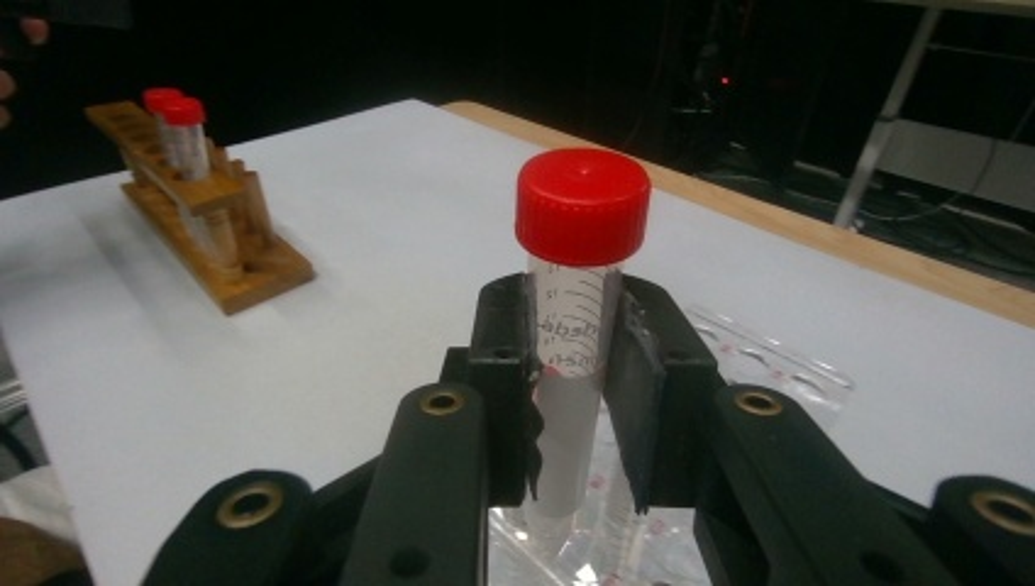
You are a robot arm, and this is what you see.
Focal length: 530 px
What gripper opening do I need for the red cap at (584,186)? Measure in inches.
0.6in
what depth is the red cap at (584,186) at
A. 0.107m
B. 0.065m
B
